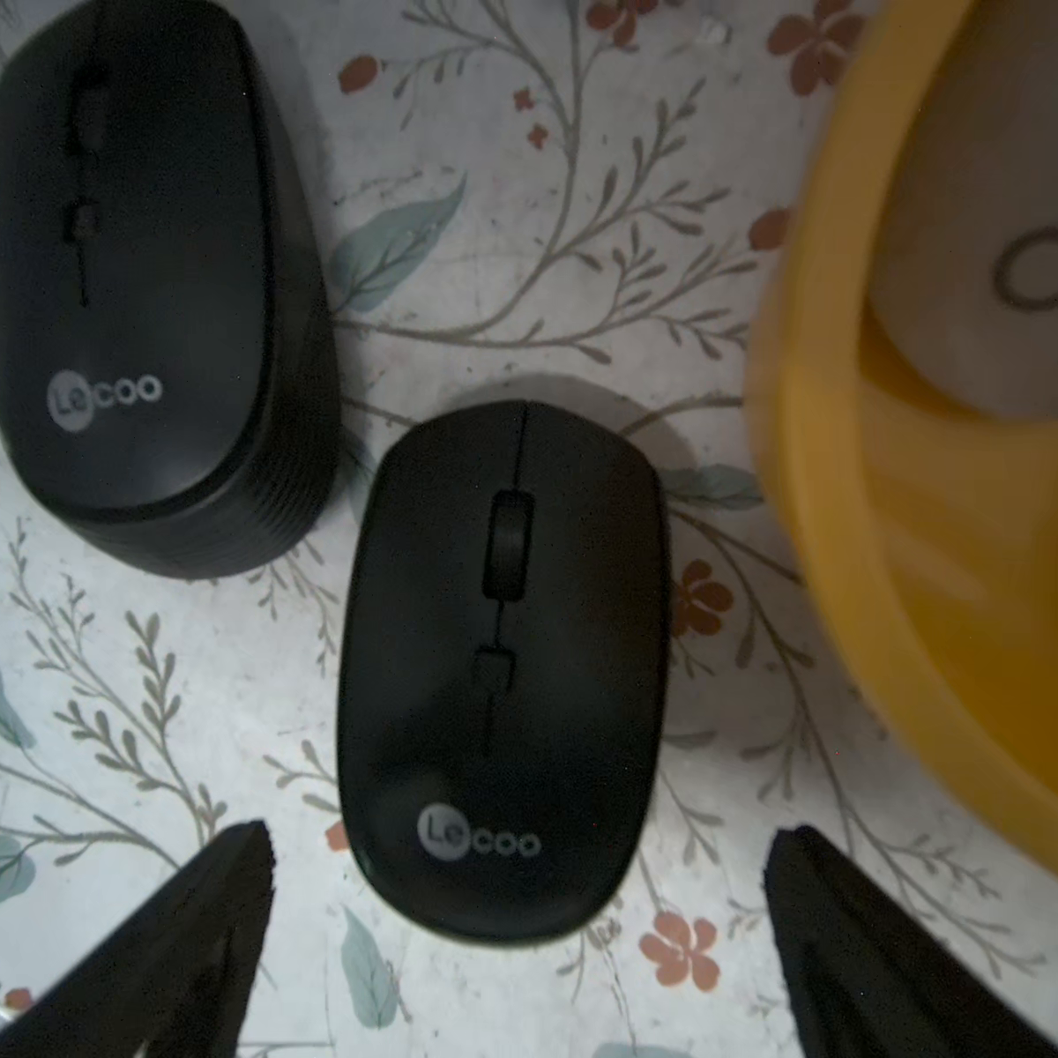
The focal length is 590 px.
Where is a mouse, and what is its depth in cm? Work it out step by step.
Pixel: (507, 607)
Edge pixels: (341, 655), (664, 687)
Size in pixels = √((664 - 341)² + (687 - 655)²) = 325 px
Actual size ≈ 5.7 cm
Distance = focal length × actual size / size in pixels = 590 × 5.7 / 325 = 10.3 cm
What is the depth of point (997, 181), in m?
0.078
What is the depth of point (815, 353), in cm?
5.0
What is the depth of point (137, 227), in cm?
9.8
